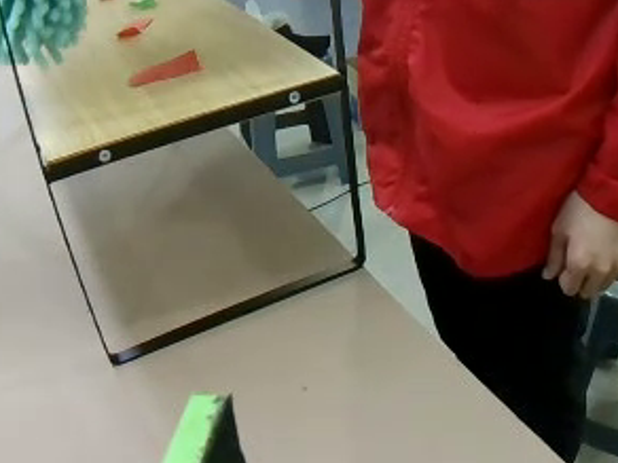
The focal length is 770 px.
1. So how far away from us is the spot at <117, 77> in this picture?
547 millimeters, roughly.
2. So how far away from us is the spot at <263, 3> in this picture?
2871 millimeters, roughly.
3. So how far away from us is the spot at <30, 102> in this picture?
526 millimeters, roughly.
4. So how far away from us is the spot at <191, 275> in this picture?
613 millimeters, roughly.
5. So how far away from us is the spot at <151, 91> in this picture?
516 millimeters, roughly.
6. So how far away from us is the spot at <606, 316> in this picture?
1213 millimeters, roughly.
